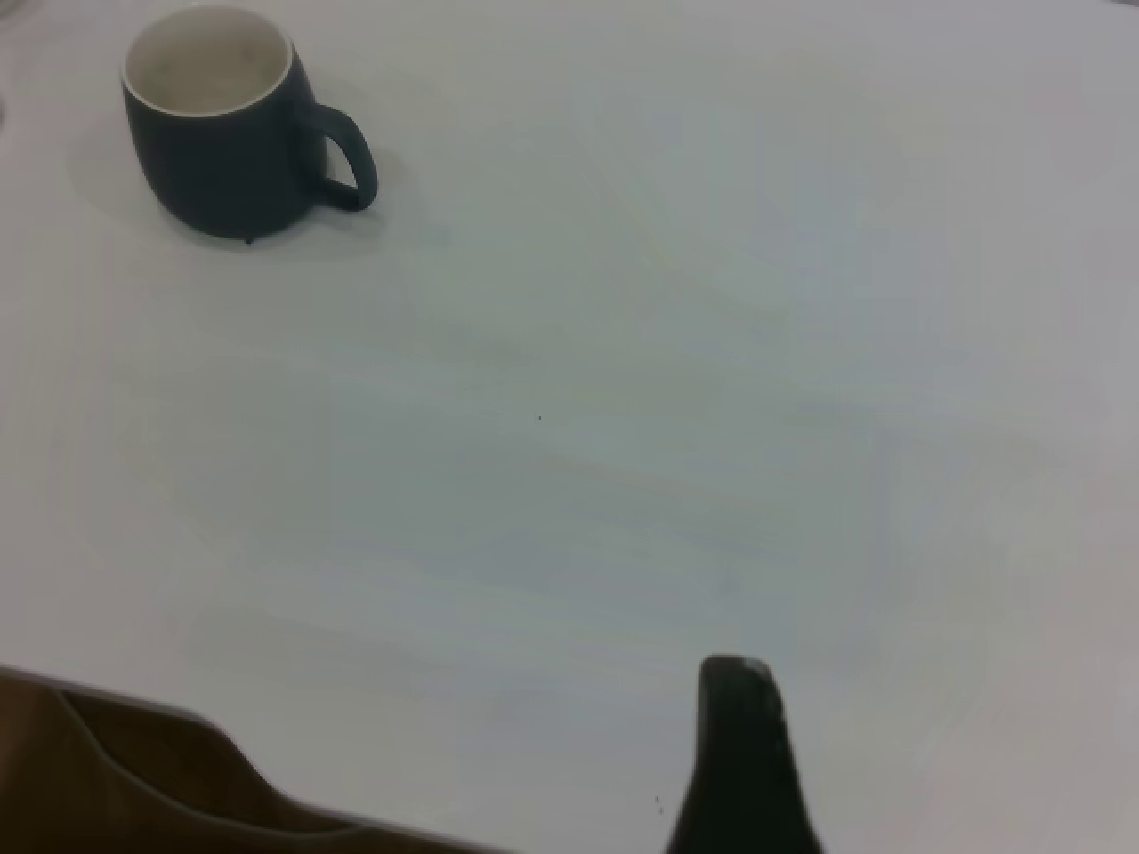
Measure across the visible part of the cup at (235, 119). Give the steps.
Actual size ≈ 9.1 cm
Edge pixels: (135, 147), (313, 98)
Size in pixels = √((313 - 135)² + (147 - 98)²) = 185 px
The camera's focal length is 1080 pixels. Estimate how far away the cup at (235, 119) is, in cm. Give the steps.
Depth = focal length · actual size / size in pixels = 1080 · 9.1 / 185 = 53.1 cm
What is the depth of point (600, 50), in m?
0.658
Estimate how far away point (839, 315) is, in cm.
56.5
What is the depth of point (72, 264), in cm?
57.0
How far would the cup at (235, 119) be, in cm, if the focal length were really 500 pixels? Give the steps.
Depth = focal length · actual size / size in pixels = 500 · 9.1 / 185 = 24.6 cm
